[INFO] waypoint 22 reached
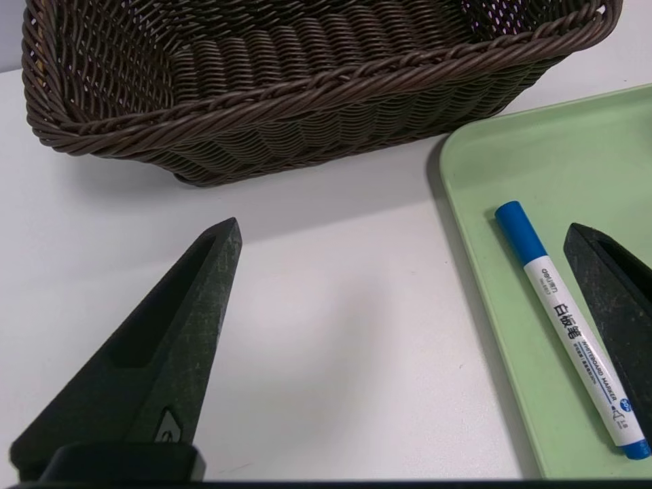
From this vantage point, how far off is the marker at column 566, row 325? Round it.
In this image, the depth of the marker at column 566, row 325 is roughly 22 cm.
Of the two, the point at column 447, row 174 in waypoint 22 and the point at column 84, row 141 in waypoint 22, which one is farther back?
As for the point at column 447, row 174 in waypoint 22 and the point at column 84, row 141 in waypoint 22, the farther away is the point at column 447, row 174 in waypoint 22.
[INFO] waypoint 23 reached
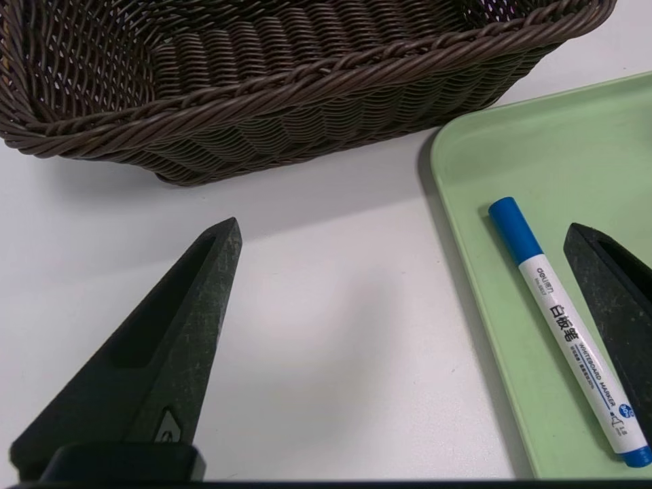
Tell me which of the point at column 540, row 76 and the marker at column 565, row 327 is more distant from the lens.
Between the point at column 540, row 76 and the marker at column 565, row 327, the more distant from the lens is the point at column 540, row 76.
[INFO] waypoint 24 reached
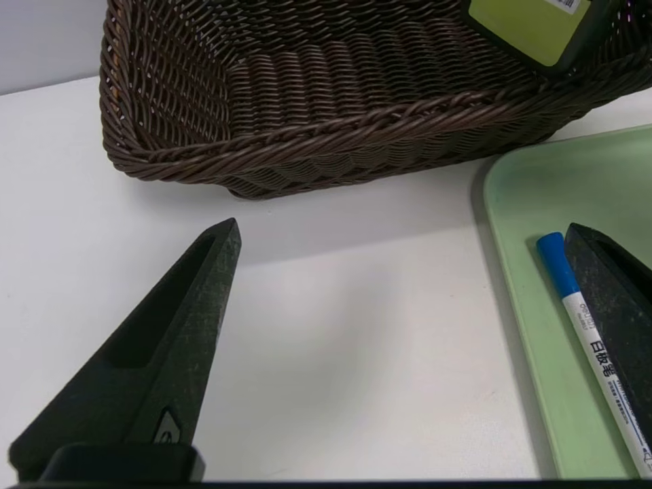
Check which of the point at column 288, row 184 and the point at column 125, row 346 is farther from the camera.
Comparing the point at column 288, row 184 with the point at column 125, row 346, the object at greater depth is the point at column 288, row 184.
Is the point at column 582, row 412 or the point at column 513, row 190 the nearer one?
Looking at the point at column 582, row 412 and the point at column 513, row 190, the camera sits closer to the point at column 582, row 412.
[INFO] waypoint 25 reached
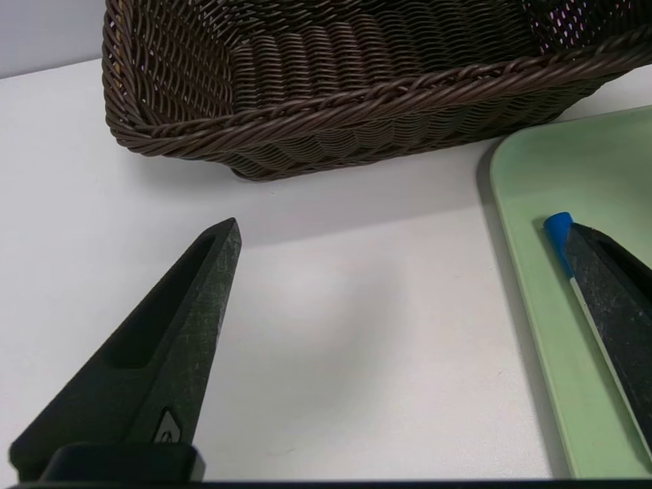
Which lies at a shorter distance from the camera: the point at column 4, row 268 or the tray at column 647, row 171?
Weighing the point at column 4, row 268 against the tray at column 647, row 171 for camera distance, the nearer is the tray at column 647, row 171.
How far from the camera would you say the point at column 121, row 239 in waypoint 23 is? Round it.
The z-distance from the camera to the point at column 121, row 239 in waypoint 23 is 29 cm.
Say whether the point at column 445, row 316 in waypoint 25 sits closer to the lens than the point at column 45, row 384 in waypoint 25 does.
Yes
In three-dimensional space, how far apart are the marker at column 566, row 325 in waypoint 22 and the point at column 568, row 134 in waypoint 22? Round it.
Between the marker at column 566, row 325 in waypoint 22 and the point at column 568, row 134 in waypoint 22, the distance is 14 cm.
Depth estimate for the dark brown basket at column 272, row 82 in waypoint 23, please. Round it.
The z-distance from the camera to the dark brown basket at column 272, row 82 in waypoint 23 is 19 cm.
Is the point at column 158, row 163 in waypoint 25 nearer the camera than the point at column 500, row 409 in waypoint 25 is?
No
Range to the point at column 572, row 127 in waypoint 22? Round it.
Seen from the camera, the point at column 572, row 127 in waypoint 22 lies at a depth of 28 cm.
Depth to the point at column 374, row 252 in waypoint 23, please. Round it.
As far as I can tell, the point at column 374, row 252 in waypoint 23 is 26 cm from the camera.
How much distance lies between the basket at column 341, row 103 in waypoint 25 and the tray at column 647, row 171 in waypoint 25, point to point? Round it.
The vector from the basket at column 341, row 103 in waypoint 25 to the tray at column 647, row 171 in waypoint 25 has a length of 20 cm.
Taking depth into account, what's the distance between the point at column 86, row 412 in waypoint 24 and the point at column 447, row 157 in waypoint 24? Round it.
The point at column 447, row 157 in waypoint 24 lies at a distance from the point at column 86, row 412 in waypoint 24 of about 26 cm.
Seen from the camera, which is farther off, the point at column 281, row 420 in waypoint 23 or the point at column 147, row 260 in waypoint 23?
In terms of distance to the camera, between the point at column 281, row 420 in waypoint 23 and the point at column 147, row 260 in waypoint 23 the larger belongs to the point at column 147, row 260 in waypoint 23.
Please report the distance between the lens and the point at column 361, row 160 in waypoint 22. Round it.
From the lens, the point at column 361, row 160 in waypoint 22 is about 30 cm away.
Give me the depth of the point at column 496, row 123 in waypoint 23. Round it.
The distance between the lens and the point at column 496, row 123 in waypoint 23 is 28 cm.
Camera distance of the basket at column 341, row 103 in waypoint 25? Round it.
The distance from the camera to the basket at column 341, row 103 in waypoint 25 comes out to 21 cm.
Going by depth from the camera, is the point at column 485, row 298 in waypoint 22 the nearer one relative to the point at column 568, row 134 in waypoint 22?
Yes
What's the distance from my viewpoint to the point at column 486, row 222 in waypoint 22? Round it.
The point at column 486, row 222 in waypoint 22 has a depth from the camera of 26 cm.
